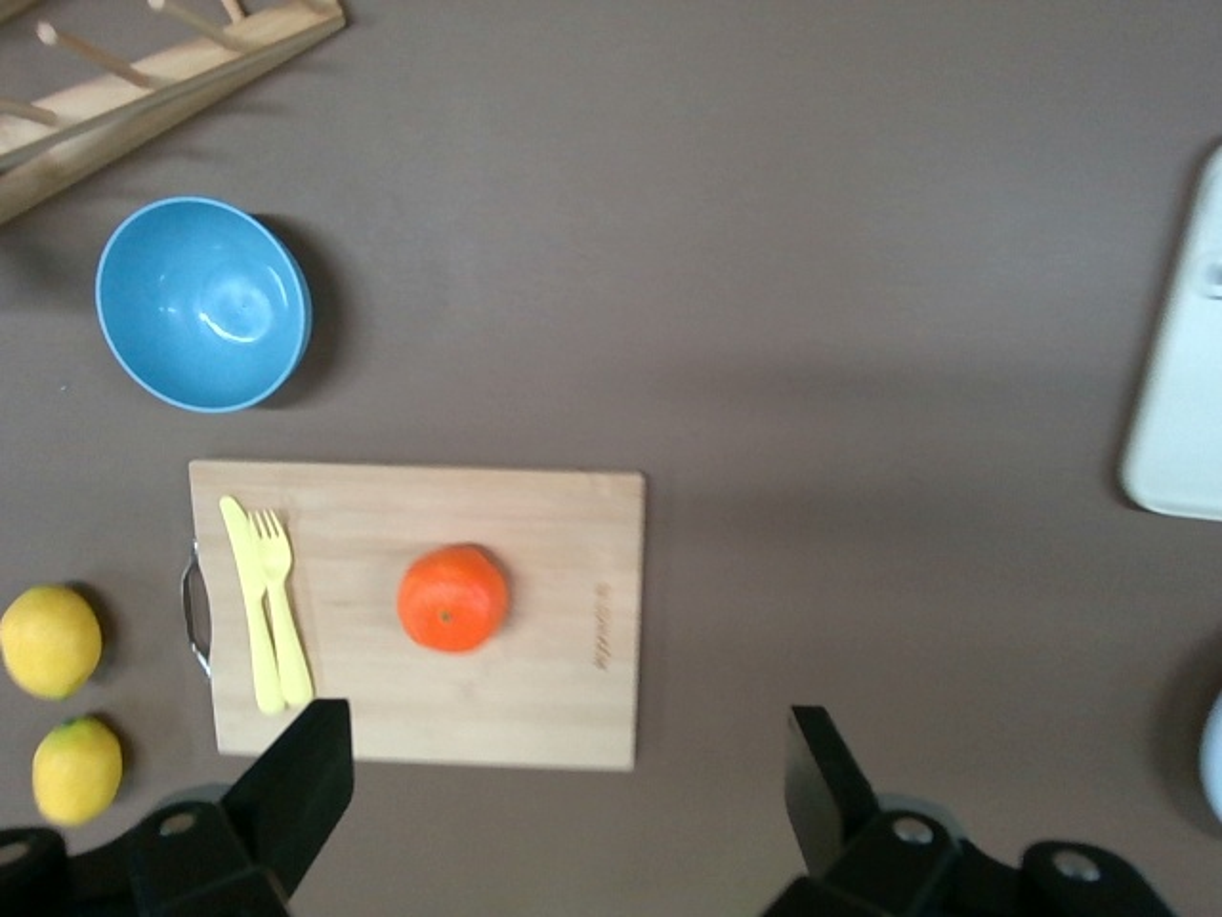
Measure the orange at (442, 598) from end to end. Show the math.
True size ≈ 7.3 cm
Edges: (398, 598), (506, 598)
Size in the image = 506 − 398 = 108 px
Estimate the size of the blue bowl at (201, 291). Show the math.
True size ≈ 13.3 cm
Edges: (133, 377), (267, 231)
Size in the image = √((267 − 133)² + (377 − 231)²) = 198 px
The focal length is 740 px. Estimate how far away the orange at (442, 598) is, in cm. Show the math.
Distance = focal length × true size / size in the image = 740 × 7.3 / 108 = 50.0 cm
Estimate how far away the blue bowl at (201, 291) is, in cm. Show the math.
Distance = focal length × true size / size in the image = 740 × 13.3 / 198 = 49.7 cm
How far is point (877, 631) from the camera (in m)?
0.57
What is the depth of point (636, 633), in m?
0.56
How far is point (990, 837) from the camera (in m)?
0.61
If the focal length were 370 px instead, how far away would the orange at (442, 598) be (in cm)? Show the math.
Distance = focal length × true size / size in the image = 370 × 7.3 / 108 = 25.0 cm
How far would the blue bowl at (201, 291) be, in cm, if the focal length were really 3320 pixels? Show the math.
Distance = focal length × true size / size in the image = 3320 × 13.3 / 198 = 223.0 cm
